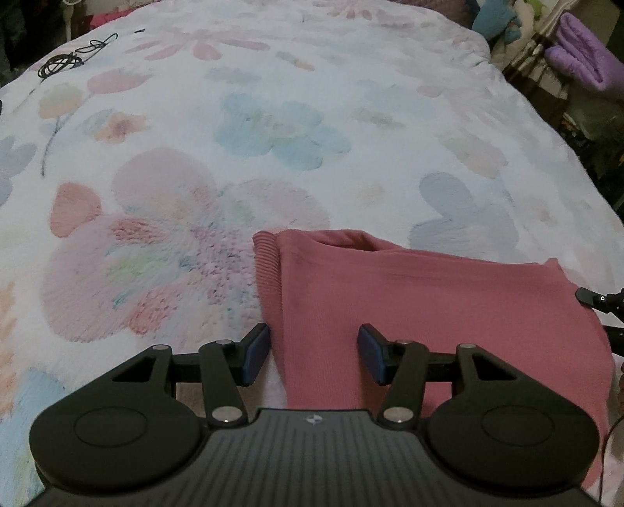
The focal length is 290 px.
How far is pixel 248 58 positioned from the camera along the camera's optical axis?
42.9 cm

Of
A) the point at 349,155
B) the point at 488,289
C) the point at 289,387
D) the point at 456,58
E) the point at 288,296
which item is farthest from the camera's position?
the point at 456,58

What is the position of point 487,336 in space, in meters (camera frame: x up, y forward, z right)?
(-0.057, 0.187, 0.132)

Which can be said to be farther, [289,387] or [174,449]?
[289,387]

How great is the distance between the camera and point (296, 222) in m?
0.233

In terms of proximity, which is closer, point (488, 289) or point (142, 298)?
point (142, 298)

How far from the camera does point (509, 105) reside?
2.379ft

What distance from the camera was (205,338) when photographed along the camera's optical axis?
0.509 ft

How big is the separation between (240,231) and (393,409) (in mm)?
167

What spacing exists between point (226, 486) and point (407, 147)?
1.281 ft

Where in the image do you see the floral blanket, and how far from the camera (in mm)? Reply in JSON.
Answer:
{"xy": [234, 156], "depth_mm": 259}

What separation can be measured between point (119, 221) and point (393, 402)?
20.6cm

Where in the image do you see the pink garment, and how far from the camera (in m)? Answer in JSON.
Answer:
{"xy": [410, 312], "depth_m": 0.182}

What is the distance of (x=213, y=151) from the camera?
0.256m

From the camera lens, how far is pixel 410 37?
0.964 metres

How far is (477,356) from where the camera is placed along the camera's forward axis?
0.282ft

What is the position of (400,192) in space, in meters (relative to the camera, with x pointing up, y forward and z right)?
(0.073, 0.296, 0.092)

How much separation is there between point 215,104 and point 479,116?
570 millimetres

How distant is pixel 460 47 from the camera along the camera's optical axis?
3.189ft
